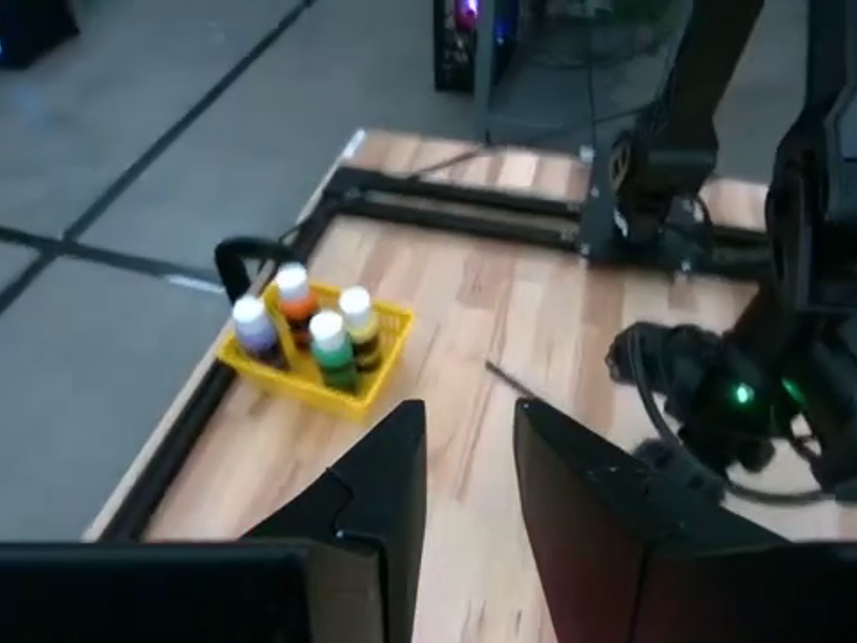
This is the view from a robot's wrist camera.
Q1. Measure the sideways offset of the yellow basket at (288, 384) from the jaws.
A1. The lateral move that lines the hand up with the yellow basket at (288, 384) is 0.131m left.

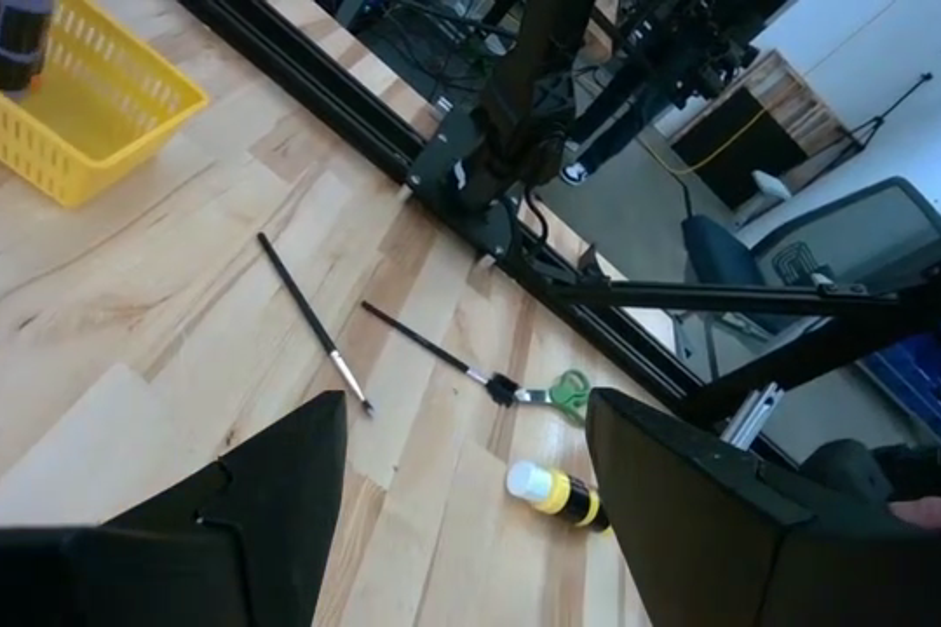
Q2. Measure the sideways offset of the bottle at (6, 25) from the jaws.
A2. The lateral move that lines the hand up with the bottle at (6, 25) is 0.235m left.

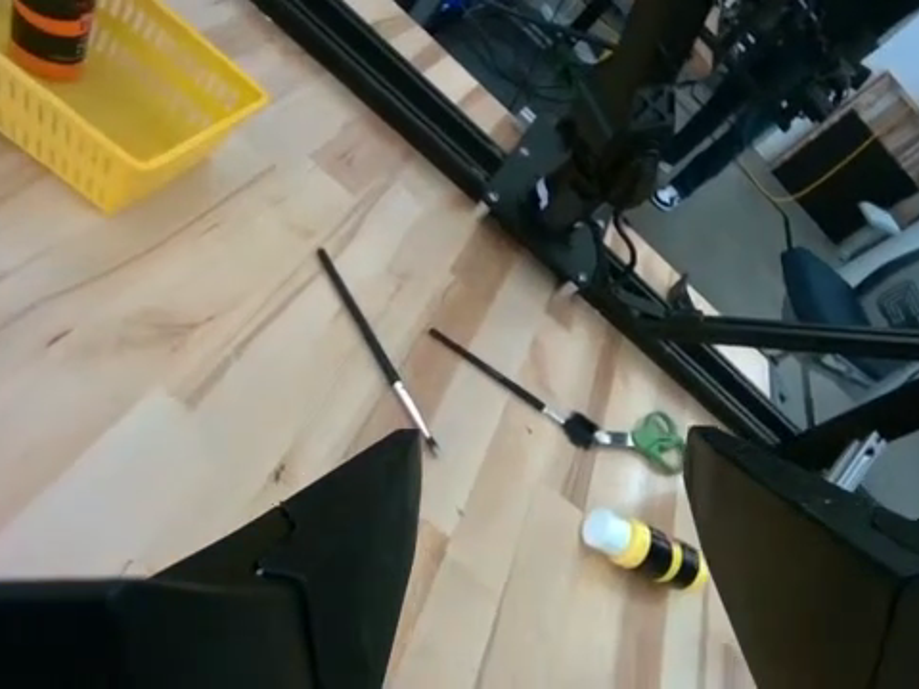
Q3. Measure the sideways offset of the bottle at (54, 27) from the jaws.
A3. The lateral move that lines the hand up with the bottle at (54, 27) is 0.248m left.

